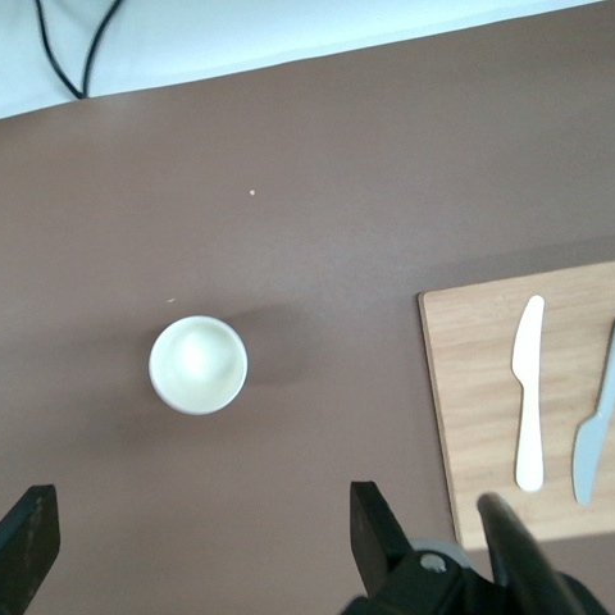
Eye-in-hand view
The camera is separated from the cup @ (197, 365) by 41.2 centimetres.
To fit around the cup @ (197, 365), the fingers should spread 7.8 centimetres.
